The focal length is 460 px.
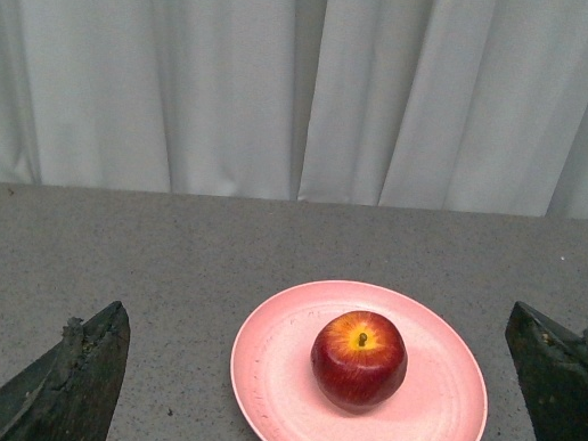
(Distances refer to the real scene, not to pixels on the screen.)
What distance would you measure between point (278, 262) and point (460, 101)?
1.070 ft

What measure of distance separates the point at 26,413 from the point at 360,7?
1.935ft

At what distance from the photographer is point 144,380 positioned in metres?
0.409

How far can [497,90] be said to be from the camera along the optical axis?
631 mm

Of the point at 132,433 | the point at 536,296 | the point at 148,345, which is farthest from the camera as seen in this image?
the point at 536,296

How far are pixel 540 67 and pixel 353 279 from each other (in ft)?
1.219

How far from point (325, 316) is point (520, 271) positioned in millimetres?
292

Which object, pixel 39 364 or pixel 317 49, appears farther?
pixel 317 49

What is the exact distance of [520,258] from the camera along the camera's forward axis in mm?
637

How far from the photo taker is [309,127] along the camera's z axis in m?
0.643

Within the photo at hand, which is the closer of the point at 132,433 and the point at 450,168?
the point at 132,433

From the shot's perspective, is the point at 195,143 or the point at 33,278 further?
the point at 195,143

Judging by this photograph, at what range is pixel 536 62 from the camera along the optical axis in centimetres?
60.7

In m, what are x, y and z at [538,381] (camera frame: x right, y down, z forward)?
(0.048, 0.031, 0.090)

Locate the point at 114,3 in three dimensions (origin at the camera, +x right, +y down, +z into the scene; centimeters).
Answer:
(-22.6, -27.2, 56.4)

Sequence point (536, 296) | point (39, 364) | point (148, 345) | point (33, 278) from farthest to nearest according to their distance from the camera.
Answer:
1. point (536, 296)
2. point (33, 278)
3. point (148, 345)
4. point (39, 364)

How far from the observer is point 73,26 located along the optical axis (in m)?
0.581

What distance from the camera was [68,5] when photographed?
567 millimetres

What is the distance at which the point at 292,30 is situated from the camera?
1.930 feet

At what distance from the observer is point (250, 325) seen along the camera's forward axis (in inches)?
17.45

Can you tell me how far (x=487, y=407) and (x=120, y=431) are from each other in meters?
0.308

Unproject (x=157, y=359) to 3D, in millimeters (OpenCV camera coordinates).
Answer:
(-132, 135, 431)

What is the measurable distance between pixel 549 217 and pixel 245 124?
1.653ft
